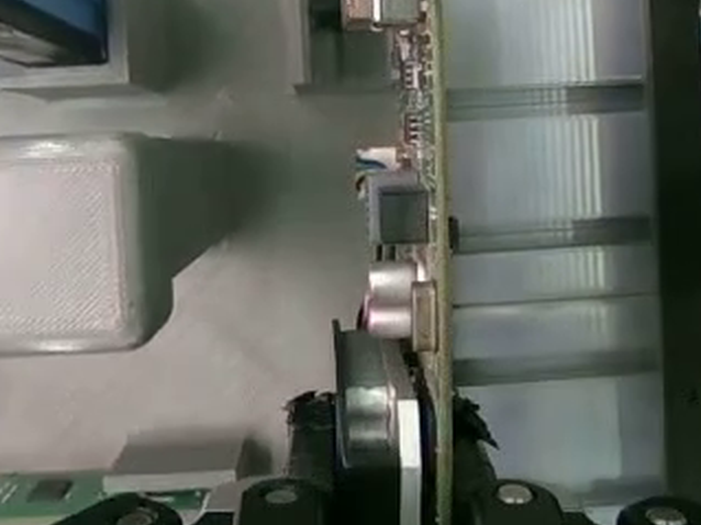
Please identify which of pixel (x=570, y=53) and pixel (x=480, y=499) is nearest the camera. pixel (x=480, y=499)
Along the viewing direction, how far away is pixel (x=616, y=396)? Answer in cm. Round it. 27
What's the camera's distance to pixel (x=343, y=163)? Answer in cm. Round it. 25
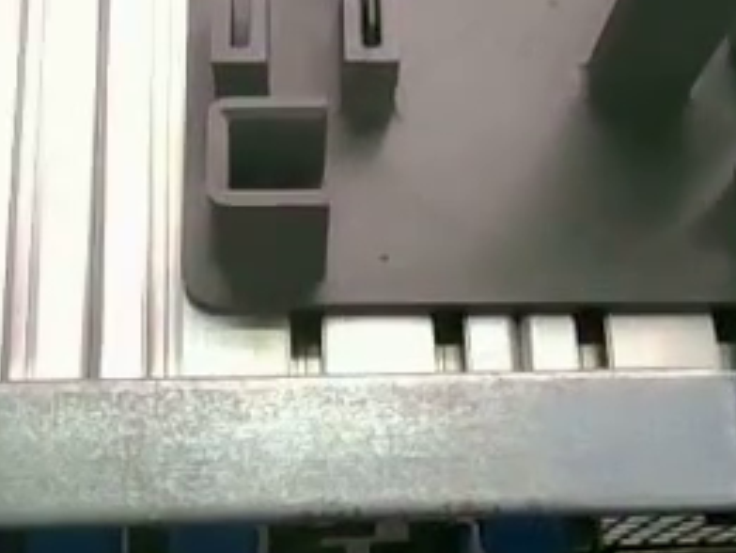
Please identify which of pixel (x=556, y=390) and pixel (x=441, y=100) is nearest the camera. pixel (x=556, y=390)
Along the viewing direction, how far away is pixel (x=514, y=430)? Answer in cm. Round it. 12
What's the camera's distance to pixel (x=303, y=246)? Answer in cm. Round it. 29
